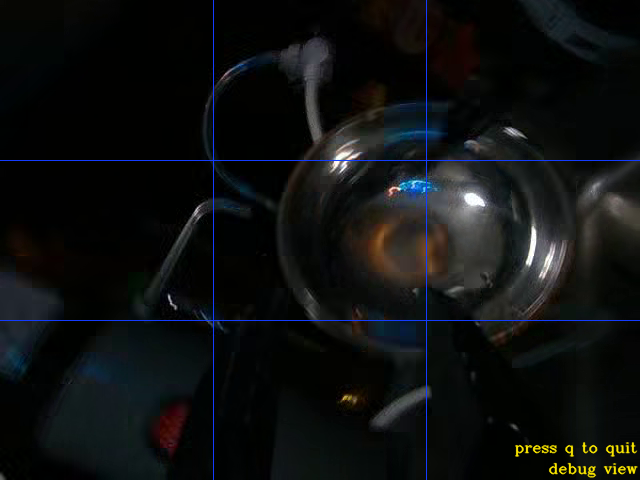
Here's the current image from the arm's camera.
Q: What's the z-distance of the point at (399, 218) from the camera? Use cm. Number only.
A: 23.5
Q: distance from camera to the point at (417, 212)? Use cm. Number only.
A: 23.5
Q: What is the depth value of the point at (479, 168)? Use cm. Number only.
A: 22.9
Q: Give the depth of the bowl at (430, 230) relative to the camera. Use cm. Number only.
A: 23.1
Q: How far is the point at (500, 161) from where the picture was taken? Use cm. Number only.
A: 22.6
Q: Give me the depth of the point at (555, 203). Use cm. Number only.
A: 21.2
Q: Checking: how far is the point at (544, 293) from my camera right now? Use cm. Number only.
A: 20.5
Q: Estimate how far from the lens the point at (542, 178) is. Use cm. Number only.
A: 21.8
